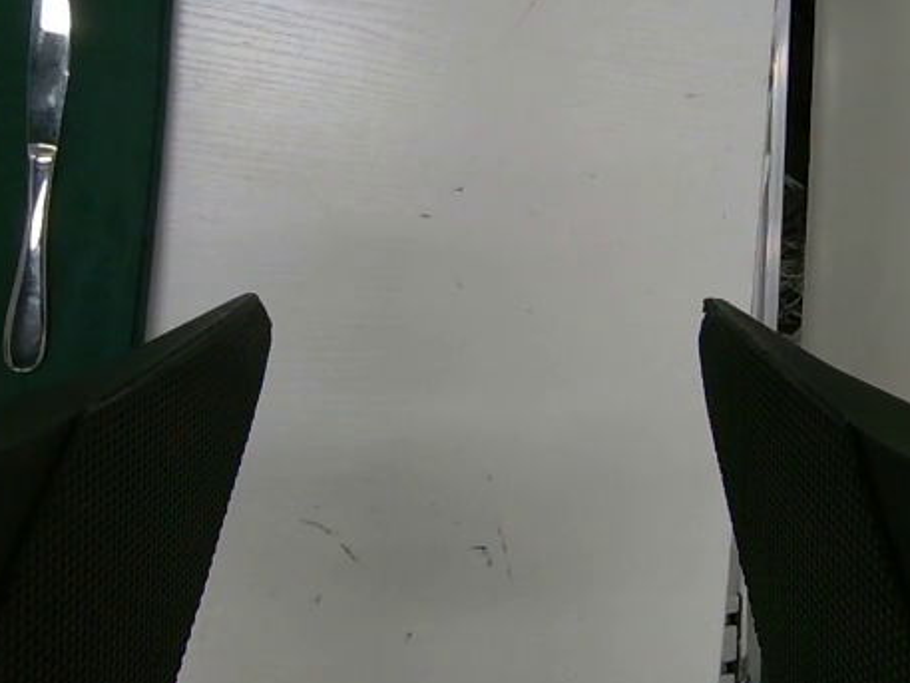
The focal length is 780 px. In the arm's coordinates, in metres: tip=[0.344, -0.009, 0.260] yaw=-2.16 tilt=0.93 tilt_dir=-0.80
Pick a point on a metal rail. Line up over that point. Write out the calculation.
Metal rail: pixel (775, 150)
Going straight down, the gripper lands at: (367, 271)
Error right in the image ≈ 0.237 m
Error up in the image ≈ 0.070 m
Image right, in the arm's axes = (cos(yaw), sin(yaw)) = (cos(-2.16), sin(-2.16)) = (-0.556, -0.831)
Image up, in the arm's axes = (-sin(yaw), cos(yaw)) = (0.831, -0.556)
Move = error right × image right + error up × image up = 0.237 × (-0.556, -0.831) + 0.070 × (0.831, -0.556) = (-0.074, -0.236) m
New position = tip + move = (0.344, -0.009) + (-0.074, -0.236) = (0.270, -0.245) m
Length of the move = √((-0.074)² + (-0.236)²) = 0.247 m
Lined up before the move (within 0.02 m)? 0.247 ≥ 0.02, so no
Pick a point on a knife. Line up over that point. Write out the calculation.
Knife: pixel (36, 160)
Going straight down, the gripper lands at: (367, 271)
Error right in the image ≈ -0.145 m
Error up in the image ≈ 0.049 m
Image right, in the arm's axes = (cos(yaw), sin(yaw)) = (cos(-2.16), sin(-2.16)) = (-0.556, -0.831)
Image up, in the arm's axes = (-sin(yaw), cos(yaw)) = (0.831, -0.556)
Move = error right × image right + error up × image up = -0.145 × (-0.556, -0.831) + 0.049 × (0.831, -0.556) = (0.121, 0.093) m
New position = tip + move = (0.344, -0.009) + (0.121, 0.093) = (0.465, 0.084) m
Length of the move = √(0.121² + 0.093²) = 0.153 m
Lined up before the move (within 0.02 m)? 0.153 ≥ 0.02, so no
